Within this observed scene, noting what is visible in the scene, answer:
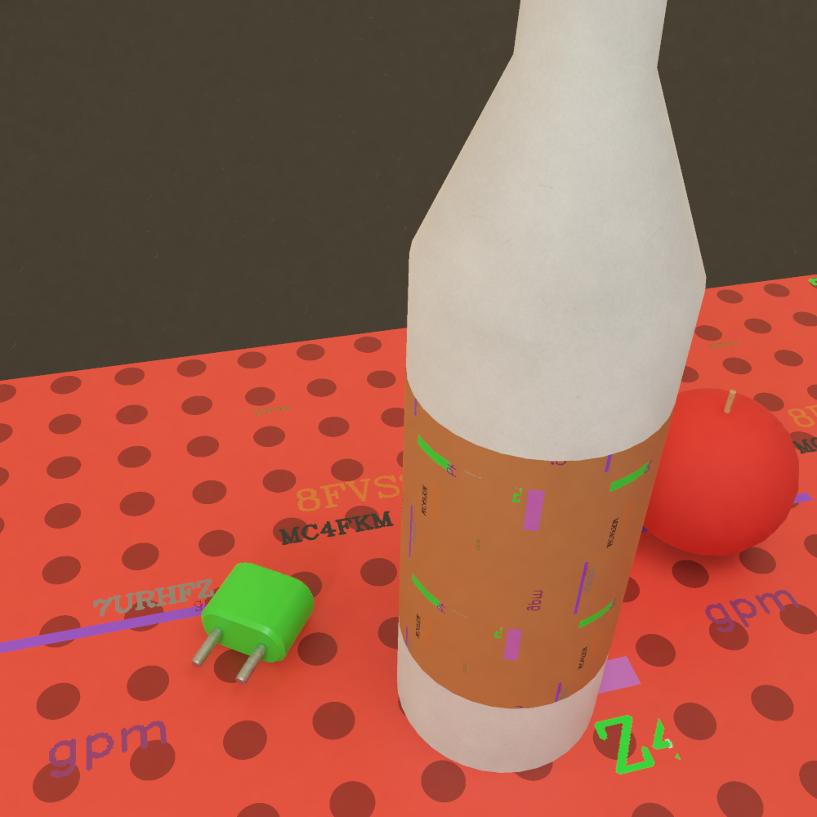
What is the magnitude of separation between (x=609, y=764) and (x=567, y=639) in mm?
78

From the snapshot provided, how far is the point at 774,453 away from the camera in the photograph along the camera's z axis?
37.6 centimetres

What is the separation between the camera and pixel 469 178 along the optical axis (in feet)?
0.718

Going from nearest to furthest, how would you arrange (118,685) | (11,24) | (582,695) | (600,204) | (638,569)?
(600,204)
(582,695)
(118,685)
(638,569)
(11,24)

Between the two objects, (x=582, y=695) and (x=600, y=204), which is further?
(x=582, y=695)

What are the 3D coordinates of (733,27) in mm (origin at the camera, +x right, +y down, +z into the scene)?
(1339, -1572, 3879)

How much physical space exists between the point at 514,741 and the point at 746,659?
0.366ft

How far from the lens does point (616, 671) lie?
1.202 feet

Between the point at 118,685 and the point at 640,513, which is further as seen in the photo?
the point at 118,685

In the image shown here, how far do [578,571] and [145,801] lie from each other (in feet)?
0.567

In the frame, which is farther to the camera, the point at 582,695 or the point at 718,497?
the point at 718,497

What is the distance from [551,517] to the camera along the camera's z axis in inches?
9.85

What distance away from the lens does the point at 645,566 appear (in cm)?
40.8

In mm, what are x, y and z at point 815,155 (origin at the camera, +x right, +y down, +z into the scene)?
(1267, -787, 2926)

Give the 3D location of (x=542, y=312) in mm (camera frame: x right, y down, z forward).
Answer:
(30, -22, 213)

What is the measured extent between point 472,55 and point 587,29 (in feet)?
11.767

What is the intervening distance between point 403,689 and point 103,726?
0.361 feet

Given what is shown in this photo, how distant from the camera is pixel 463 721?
0.318m

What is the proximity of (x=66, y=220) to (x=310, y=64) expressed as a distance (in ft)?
4.352

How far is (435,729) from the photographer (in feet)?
1.085

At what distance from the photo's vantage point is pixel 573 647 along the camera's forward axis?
0.292 meters

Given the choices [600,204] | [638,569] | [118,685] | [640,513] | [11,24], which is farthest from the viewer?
[11,24]

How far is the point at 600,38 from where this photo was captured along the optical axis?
19.3 centimetres
